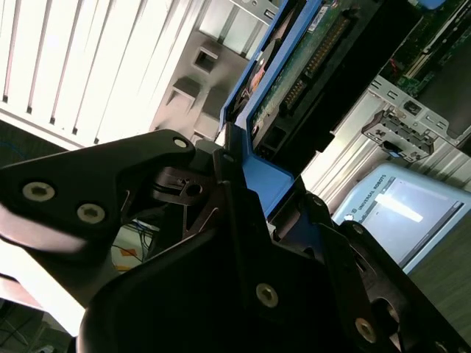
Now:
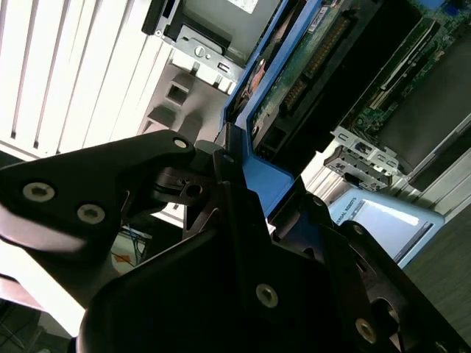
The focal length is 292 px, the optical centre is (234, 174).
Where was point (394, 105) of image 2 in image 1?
[430, 75]
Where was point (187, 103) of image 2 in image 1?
[213, 73]
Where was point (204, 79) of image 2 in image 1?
[232, 48]
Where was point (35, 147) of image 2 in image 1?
[52, 123]
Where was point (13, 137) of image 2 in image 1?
[29, 113]
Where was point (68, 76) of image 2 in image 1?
[88, 44]
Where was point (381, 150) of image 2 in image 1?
[431, 110]
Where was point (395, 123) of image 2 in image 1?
[432, 92]
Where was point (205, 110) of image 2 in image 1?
[231, 82]
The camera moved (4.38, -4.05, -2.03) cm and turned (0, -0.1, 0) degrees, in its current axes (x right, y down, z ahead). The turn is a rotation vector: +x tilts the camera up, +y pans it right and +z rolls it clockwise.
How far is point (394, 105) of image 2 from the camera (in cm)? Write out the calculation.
Match in image 1: (430, 75)
Lens distortion: small
Without the rotation = (430, 75) rotated by (0, 0.1, 0) degrees = (431, 75)
Disparity in x = 431 - 394 = 37 px
Pixels from centre = 431 - 234 = 197 px
Depth = (focal length × move right - pixels from centre × move ahead) / disparity = (292 × 4.38 - 197 × (-2.03)) / 37 = (1278.96 - (-399.91)) / 37 = 1678.87 / 37 = 45.4 cm
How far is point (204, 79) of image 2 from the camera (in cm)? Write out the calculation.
Match in image 1: (232, 48)
Lens distortion: small
Without the rotation = (232, 48) rotated by (0, 0.1, 0) degrees = (233, 48)
Disparity in y = 48 - 79 = -31 px
Pixels from centre = 48 - 174 = -126 px
Depth = (focal length × move down - pixels from centre × move ahead) / disparity = (292 × (-4.05) - (-126) × (-2.03)) / (-31) = (-1182.6 - 255.78) / (-31) = -1438.38 / (-31) = 46.4 cm
